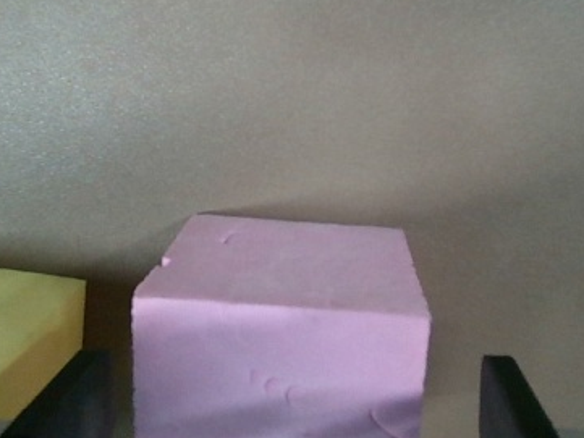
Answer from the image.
Q1. State the gripper-frame displacement from the fingertips to the small pink matte foam cube at (283, 330). Reply in plain English.
A1. The displacement from the fingertips to the small pink matte foam cube at (283, 330) in the end-effector frame is 1 mm left, 27 mm up and 29 mm back.

